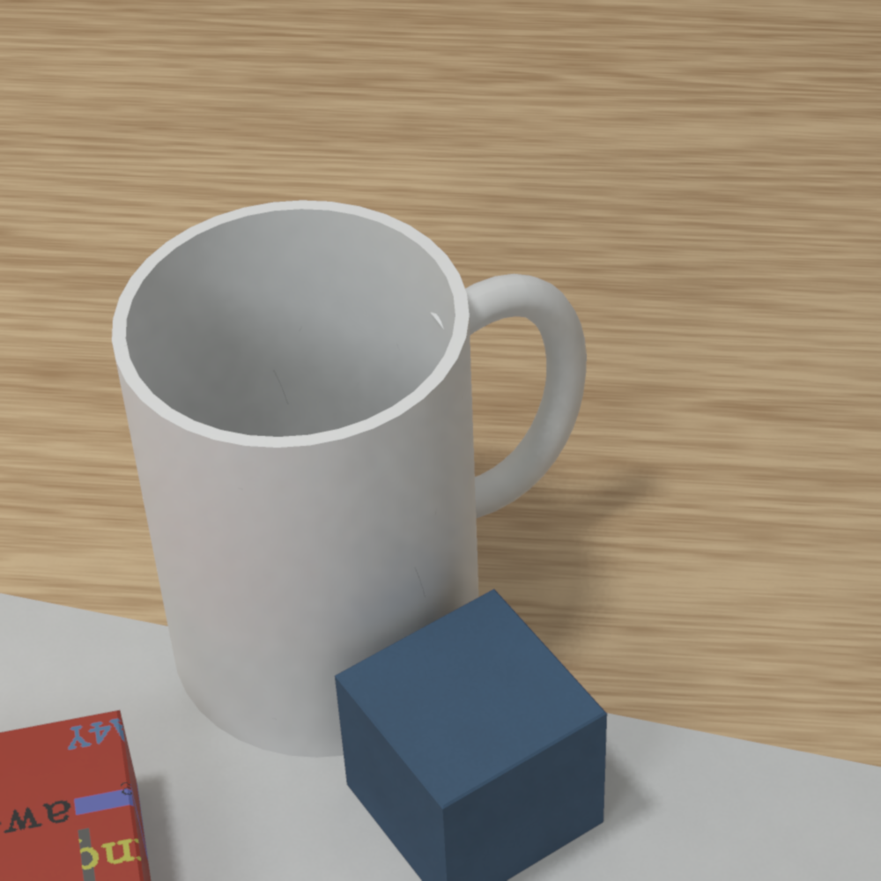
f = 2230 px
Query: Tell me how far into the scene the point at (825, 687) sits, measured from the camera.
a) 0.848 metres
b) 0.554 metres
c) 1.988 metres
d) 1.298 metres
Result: b
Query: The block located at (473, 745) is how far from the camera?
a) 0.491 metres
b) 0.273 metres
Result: a
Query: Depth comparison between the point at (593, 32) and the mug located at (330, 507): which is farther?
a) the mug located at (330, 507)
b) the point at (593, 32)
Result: b
